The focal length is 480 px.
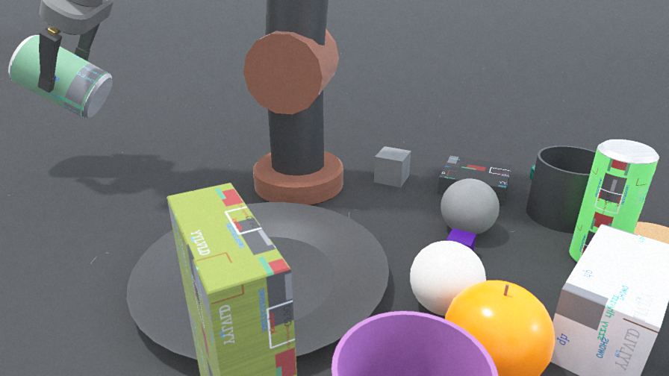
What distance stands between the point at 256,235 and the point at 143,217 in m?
0.43

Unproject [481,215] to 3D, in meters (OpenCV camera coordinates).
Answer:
(0.165, 0.030, 0.537)

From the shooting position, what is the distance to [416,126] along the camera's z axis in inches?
35.55

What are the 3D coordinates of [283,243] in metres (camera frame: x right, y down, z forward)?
(-0.059, 0.064, 0.554)

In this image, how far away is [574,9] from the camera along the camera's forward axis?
231.1 centimetres

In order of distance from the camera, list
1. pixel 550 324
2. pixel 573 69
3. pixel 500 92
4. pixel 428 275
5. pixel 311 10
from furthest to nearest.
1. pixel 573 69
2. pixel 500 92
3. pixel 311 10
4. pixel 428 275
5. pixel 550 324

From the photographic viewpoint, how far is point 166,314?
0.44 meters

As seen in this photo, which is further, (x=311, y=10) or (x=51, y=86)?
(x=51, y=86)

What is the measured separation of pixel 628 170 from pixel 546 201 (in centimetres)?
13.3

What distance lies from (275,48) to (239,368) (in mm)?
405

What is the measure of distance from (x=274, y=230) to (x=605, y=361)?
35.7 cm

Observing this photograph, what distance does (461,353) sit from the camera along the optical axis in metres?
0.29

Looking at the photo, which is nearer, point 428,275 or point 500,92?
point 428,275

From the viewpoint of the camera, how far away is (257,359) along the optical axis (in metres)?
0.23

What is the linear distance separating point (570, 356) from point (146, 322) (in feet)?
1.17

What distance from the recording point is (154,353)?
1.356ft

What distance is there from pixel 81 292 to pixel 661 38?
1.92m

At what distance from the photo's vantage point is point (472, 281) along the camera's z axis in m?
0.42

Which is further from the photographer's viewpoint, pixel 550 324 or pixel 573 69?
pixel 573 69

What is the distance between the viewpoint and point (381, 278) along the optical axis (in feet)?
1.55

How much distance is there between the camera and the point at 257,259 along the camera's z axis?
8.77 inches

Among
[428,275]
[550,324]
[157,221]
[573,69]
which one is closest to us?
[550,324]

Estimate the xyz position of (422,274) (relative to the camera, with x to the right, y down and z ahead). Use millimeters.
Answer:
(78, 77, 429)
